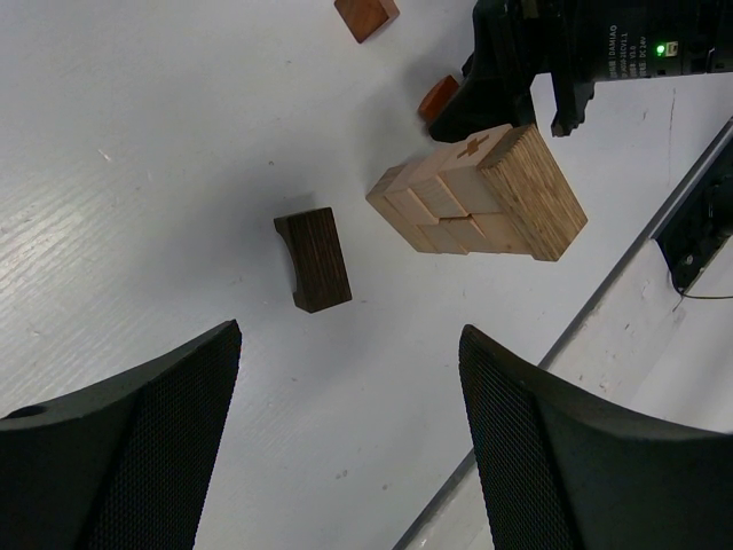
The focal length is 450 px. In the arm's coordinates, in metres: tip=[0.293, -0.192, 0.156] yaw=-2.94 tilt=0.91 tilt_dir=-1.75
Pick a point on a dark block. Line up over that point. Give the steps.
Dark block: at (309, 234)
Going straight down, the gripper lands at: (255, 290)
Error right in the picture ≈ 0.027 m
Error up in the picture ≈ 0.035 m
Picture right, in the arm's axes = (cos(yaw), sin(yaw)) = (cos(-2.94), sin(-2.94)) = (-0.980, -0.200)
Picture up, in the arm's axes = (-sin(yaw), cos(yaw)) = (0.200, -0.980)
Move = error right · picture right + error up · picture up = 0.027 · (-0.980, -0.200) + 0.035 · (0.200, -0.980) = (-0.019, -0.040) m
New position = tip + move = (0.293, -0.192) + (-0.019, -0.040) = (0.274, -0.232) m
Distance to move = √((-0.019)² + (-0.040)²) = 0.044 m
Lined up before the move (within 0.02 m)? 0.044 ≥ 0.02, so no
